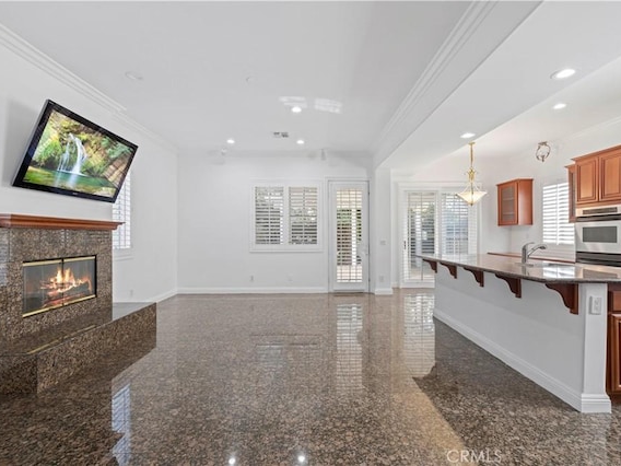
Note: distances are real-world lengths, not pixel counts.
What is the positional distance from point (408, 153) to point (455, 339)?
2.89 m

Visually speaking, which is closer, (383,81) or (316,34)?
(316,34)

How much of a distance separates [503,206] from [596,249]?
8.83 feet

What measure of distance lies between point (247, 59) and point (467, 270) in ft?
10.8

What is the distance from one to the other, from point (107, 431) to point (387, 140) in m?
4.93

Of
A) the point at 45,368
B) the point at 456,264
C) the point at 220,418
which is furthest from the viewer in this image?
the point at 456,264

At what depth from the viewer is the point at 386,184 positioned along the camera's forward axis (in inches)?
266

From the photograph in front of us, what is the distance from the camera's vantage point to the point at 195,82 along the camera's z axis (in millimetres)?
3767

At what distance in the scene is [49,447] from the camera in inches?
77.4

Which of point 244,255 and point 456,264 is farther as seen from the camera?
point 244,255

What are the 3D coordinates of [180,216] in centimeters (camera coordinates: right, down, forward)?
(-260, -34, 689)

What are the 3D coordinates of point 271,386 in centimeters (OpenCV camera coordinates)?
(-31, 123, 272)

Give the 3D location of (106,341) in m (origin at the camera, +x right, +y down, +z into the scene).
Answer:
(-2.04, 1.09, 3.46)

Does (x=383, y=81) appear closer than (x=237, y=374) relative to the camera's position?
No

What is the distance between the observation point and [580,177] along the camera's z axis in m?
4.90

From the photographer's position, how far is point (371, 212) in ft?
22.9

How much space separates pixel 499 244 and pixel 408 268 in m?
2.11

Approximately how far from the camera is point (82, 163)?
3596mm

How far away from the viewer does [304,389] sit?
8.67 feet

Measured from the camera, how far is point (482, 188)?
7454 millimetres

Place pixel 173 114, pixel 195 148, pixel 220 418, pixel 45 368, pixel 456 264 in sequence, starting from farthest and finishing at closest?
pixel 195 148 > pixel 173 114 > pixel 456 264 > pixel 45 368 > pixel 220 418

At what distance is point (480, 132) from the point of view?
4.19m

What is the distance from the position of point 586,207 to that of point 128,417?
593 cm
